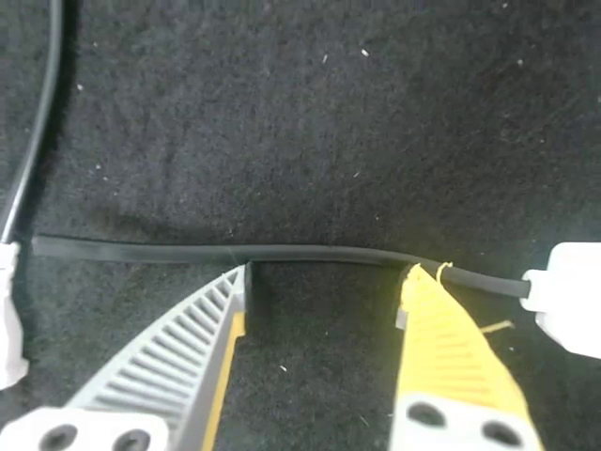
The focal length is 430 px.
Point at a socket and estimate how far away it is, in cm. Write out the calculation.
Position in the image: (575, 299)
Endpoints: (560, 243), (560, 345)
Apparent size = 345 − 243 = 102 px
True size ≈ 2.7 cm
Depth = focal length × true size ÷ apparent size = 430 × 2.7 ÷ 102 = 11.4 cm
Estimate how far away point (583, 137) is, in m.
0.119
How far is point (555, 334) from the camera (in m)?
0.116
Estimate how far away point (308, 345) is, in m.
0.128
